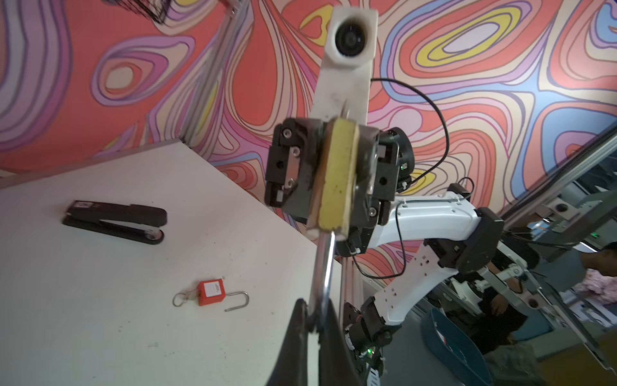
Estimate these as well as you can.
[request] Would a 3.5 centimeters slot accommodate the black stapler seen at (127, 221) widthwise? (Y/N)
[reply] N.
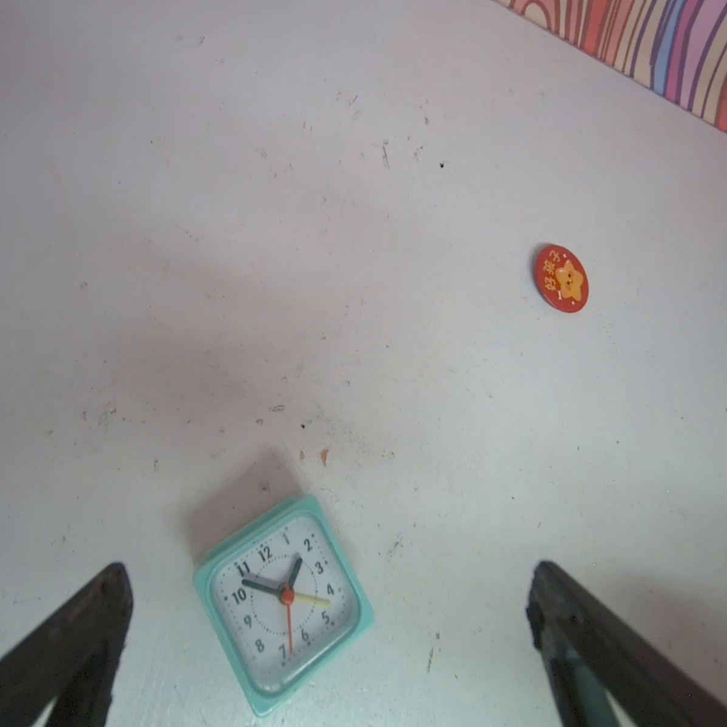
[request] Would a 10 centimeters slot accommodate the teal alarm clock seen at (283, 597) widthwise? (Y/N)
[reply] Y.
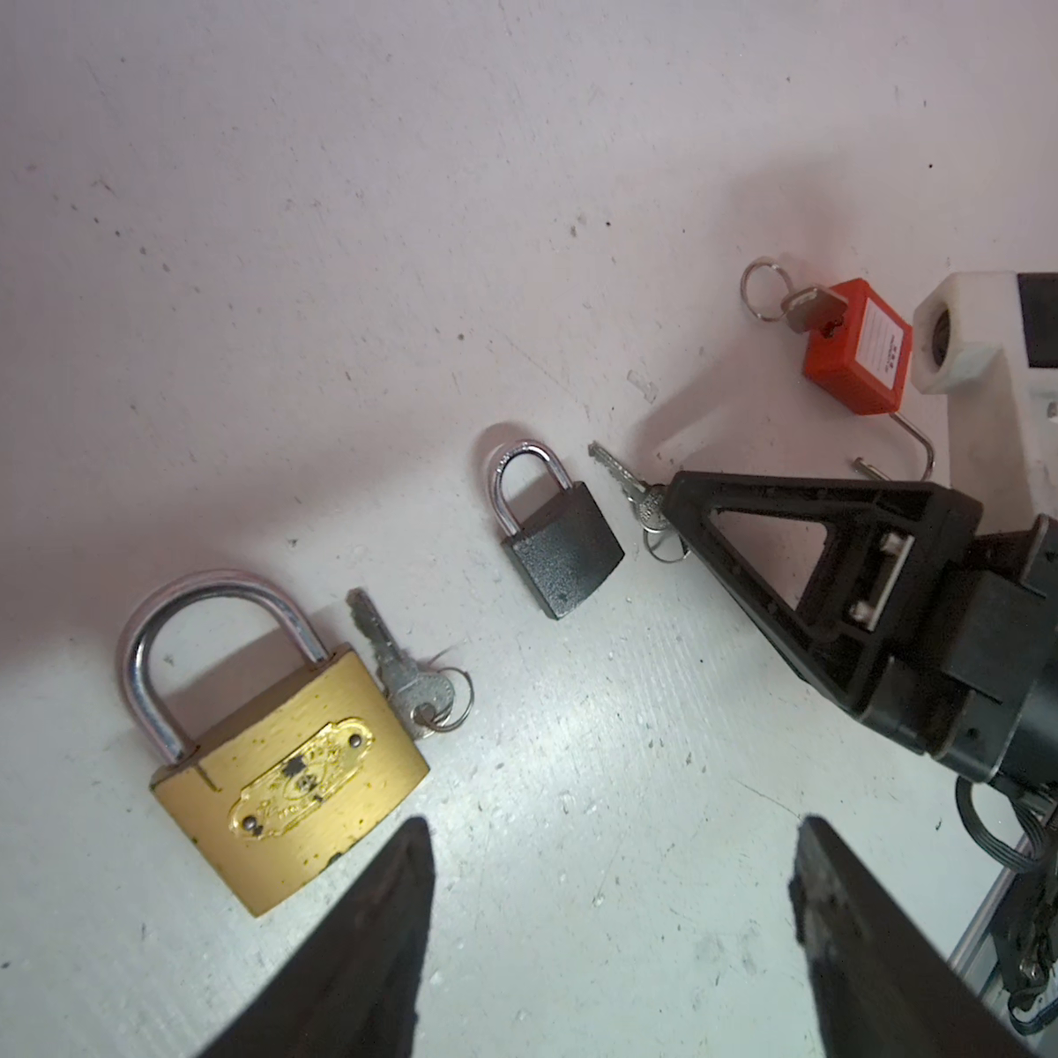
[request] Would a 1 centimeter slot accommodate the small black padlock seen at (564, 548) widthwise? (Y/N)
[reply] N.
